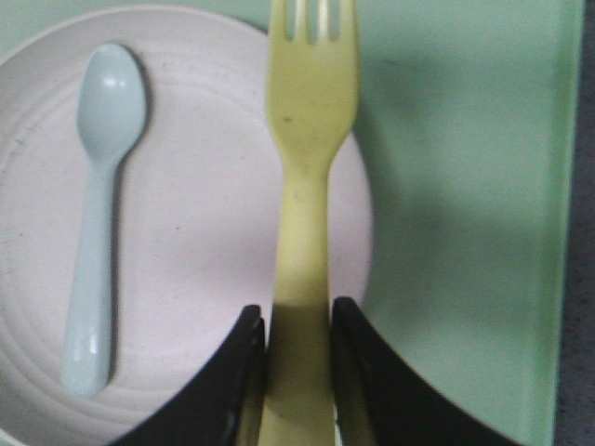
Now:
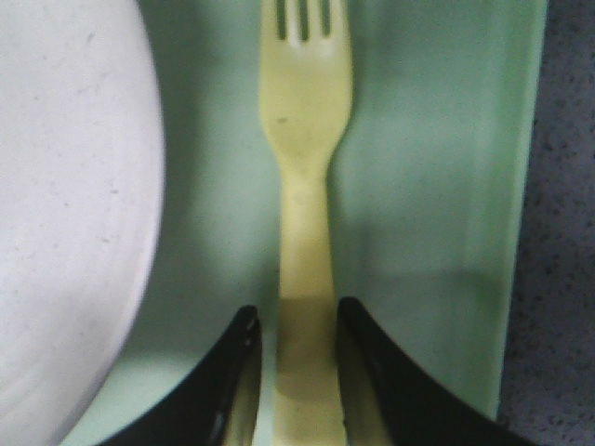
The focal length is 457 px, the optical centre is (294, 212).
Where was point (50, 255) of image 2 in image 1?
hidden
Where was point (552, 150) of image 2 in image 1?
[583, 224]
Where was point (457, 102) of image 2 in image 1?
[523, 198]
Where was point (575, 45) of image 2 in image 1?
[591, 162]
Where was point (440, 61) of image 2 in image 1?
[510, 175]
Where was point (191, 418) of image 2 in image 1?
on the gripper
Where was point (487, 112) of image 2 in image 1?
[542, 204]
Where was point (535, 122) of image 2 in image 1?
[571, 208]
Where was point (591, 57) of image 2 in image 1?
out of view
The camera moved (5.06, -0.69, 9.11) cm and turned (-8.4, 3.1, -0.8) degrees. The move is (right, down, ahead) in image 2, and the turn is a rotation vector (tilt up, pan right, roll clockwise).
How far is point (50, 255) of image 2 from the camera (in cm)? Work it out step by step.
In image 1: hidden, so can't triangulate
Estimated depth ≈ 12.7 cm
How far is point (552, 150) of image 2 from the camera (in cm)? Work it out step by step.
In image 1: (583, 224)
Lens distortion: small
With the camera's turn undone = (583, 224) rotated by (8.4, -3.1, 0.8) degrees = (551, 161)
Parallax in y = 161 - 150 = 11 px
Pixels from centre = 161 - 212 = -51 px
Depth = (focal length * move down - pixels from centre * move ahead) / parallax = (457 * (-0.69) - (-51) * 9.11) / 11 = (-315.33 - (-464.61)) / 11 = 149.28 / 11 = 13.6 cm
